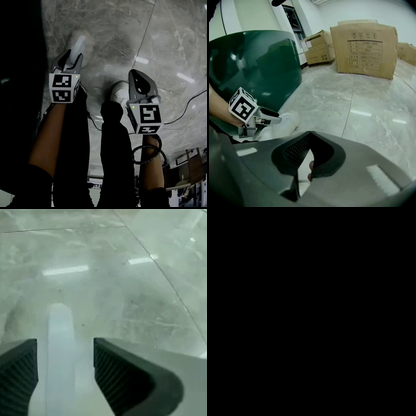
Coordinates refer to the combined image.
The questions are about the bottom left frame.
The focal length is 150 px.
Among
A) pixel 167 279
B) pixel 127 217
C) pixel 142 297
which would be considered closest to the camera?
pixel 142 297

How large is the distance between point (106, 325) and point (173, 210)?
62.8cm

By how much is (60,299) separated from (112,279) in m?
0.105

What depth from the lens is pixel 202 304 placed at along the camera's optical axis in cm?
32.3

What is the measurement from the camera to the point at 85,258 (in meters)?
0.277

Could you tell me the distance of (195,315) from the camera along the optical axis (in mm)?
301

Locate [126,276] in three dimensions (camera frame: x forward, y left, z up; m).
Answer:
(0.287, -0.044, 0.067)

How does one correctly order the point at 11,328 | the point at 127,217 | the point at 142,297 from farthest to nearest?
the point at 127,217 → the point at 142,297 → the point at 11,328

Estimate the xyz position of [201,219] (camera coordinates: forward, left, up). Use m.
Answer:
(0.617, -0.507, 0.406)

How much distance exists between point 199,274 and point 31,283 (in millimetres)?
399

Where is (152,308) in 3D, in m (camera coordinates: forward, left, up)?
(0.274, -0.086, 0.006)

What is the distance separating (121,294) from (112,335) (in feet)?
0.244

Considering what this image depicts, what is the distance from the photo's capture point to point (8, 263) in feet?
0.708

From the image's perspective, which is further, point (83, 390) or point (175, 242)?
point (175, 242)

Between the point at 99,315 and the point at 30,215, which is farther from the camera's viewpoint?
the point at 30,215

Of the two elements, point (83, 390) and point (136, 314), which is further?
point (136, 314)

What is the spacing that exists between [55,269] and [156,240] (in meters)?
0.297

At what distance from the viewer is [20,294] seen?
8.02 inches

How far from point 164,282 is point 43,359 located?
27.1cm

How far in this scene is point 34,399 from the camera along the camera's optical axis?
14.8 cm

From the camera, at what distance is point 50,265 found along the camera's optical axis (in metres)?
0.243

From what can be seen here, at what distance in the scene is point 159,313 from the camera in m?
0.275

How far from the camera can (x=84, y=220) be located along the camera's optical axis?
1.093ft
